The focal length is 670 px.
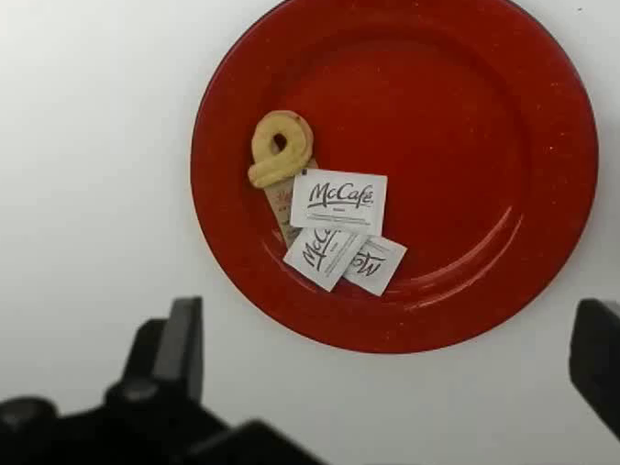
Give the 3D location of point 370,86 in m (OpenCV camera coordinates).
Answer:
(0.039, -0.096, 0.449)

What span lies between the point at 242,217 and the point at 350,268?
0.284 feet

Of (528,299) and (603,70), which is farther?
(528,299)

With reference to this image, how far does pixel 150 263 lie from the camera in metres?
0.52

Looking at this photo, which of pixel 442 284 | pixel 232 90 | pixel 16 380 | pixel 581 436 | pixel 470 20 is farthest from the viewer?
pixel 16 380

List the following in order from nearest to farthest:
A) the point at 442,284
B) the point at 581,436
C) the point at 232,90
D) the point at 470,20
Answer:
the point at 470,20
the point at 232,90
the point at 442,284
the point at 581,436

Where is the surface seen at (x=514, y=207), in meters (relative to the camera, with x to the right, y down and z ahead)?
(0.135, -0.016, 0.463)

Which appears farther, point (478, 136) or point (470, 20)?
point (478, 136)

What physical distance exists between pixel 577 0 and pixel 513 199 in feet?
0.41

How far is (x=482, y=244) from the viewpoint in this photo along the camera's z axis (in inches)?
18.77

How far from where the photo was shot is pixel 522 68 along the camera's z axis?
16.57 inches

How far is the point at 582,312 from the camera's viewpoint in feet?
0.54

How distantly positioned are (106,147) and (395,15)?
0.22 metres

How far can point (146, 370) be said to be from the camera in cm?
12.2

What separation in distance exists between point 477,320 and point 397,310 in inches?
2.17

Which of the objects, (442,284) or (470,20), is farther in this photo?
(442,284)

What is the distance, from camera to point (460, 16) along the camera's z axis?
1.369ft

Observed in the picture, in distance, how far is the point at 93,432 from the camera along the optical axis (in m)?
0.11

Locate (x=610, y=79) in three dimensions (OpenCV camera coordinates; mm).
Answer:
(182, -93, 430)

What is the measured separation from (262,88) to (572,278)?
0.816ft

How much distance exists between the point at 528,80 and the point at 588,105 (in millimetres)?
38

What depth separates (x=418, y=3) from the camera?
42.0 cm

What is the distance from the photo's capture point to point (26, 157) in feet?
1.64
